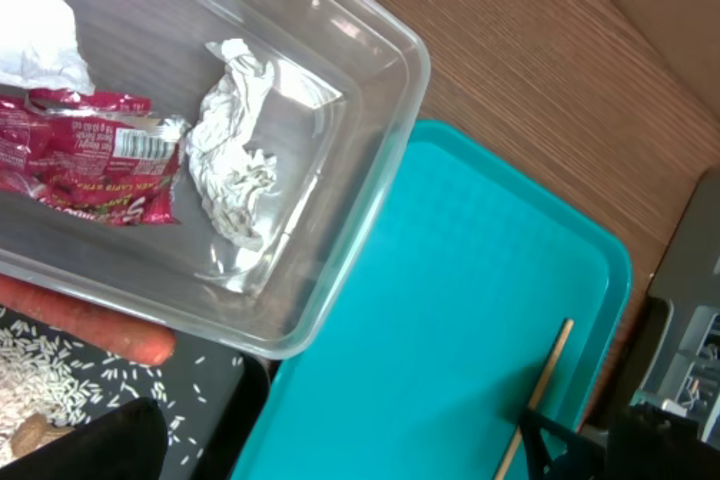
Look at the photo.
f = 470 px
[request] Is the white tissue at <232, 171> to your left, gripper-wise? Return a boolean.
[reply] true
[request] How far past the fingertips, in the pointing direction, is the white tissue at <232, 171>? No need to be exact.
[reply] 21 cm
